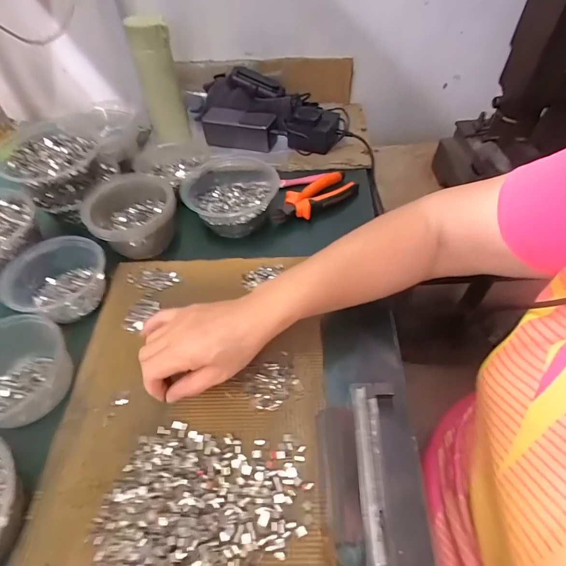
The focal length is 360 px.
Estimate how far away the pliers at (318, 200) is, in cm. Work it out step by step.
Opposite edges: (273, 223), (357, 183)
Physical size parallel to the image plane ≈ 14.4 cm
Size in pixels = sqrt((357 - 273)^2 + (223 - 183)^2) = 93 px
Depth = focal length * physical size / size in pixels = 360 * 14.4 / 93 = 55.7 cm
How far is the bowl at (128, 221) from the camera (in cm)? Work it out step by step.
Opposite edges: (80, 216), (175, 216)
Physical size parallel to the image plane ≈ 13.4 cm
Size in pixels = 175 - 80 = 95 px
Depth = focal length * physical size / size in pixels = 360 * 13.4 / 95 = 50.8 cm
